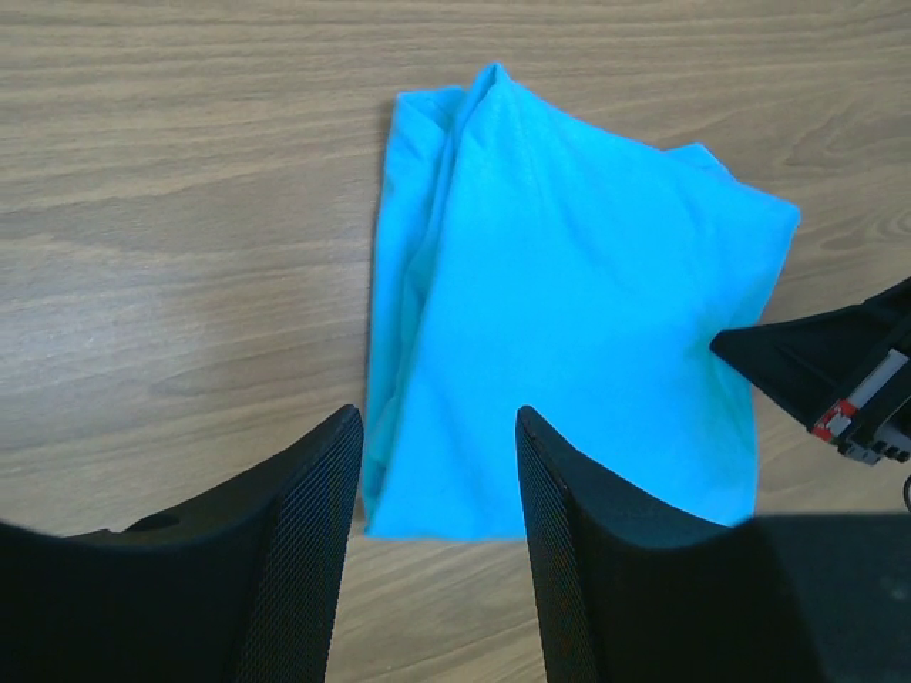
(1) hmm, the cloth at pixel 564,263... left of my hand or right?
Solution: Should be right.
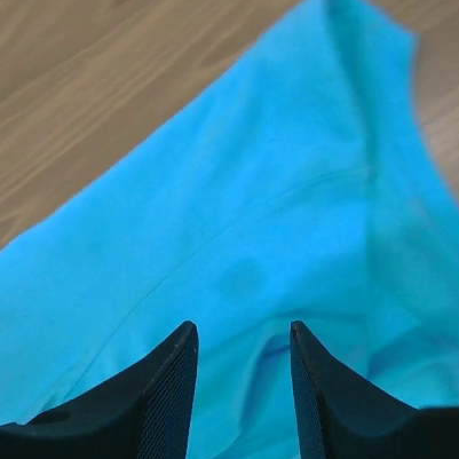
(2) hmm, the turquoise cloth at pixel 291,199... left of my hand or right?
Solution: Should be right.
